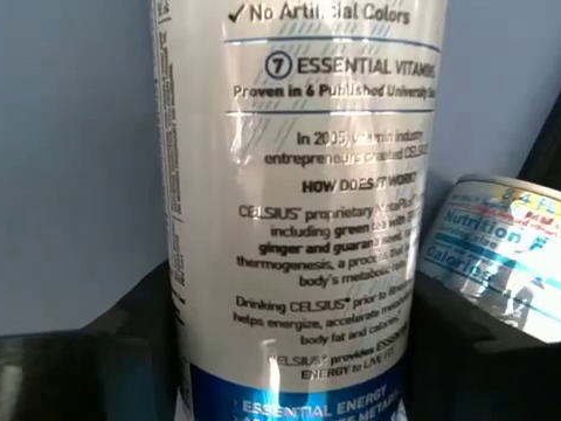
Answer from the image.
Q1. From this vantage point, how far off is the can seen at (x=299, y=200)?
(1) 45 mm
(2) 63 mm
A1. 2

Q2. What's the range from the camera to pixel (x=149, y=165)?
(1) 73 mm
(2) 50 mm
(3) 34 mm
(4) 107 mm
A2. 4

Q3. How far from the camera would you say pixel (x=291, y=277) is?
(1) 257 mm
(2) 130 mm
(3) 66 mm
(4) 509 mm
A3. 3

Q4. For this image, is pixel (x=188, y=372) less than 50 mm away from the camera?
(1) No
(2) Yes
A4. 1

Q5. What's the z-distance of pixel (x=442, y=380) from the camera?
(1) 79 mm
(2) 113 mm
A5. 1

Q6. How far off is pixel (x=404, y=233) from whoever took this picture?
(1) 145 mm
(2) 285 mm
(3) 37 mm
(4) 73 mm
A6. 4

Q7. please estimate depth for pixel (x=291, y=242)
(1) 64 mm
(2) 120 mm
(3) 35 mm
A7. 1

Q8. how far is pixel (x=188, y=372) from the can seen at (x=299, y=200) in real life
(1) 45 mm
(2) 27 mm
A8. 1

